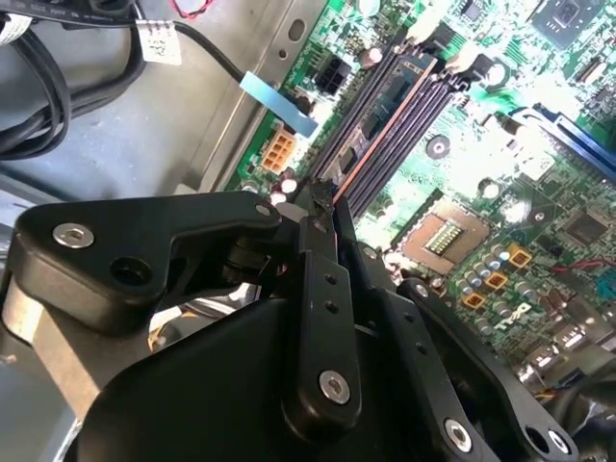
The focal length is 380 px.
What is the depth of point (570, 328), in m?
0.250
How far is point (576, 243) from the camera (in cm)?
21.9
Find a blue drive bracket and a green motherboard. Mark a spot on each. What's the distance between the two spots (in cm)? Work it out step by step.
Blue drive bracket: pixel (251, 84), depth ≈ 15.6 cm
Green motherboard: pixel (493, 209), depth ≈ 20.7 cm
Offset in the image plane ≈ 13.4 cm
Depth offset = 20.7 - 15.6 = 5.1 cm
Straight-line distance = √(offset in the image plane² + depth offset²) = √(13.4² + 5.1²) = 14.3 cm
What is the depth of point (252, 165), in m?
0.189
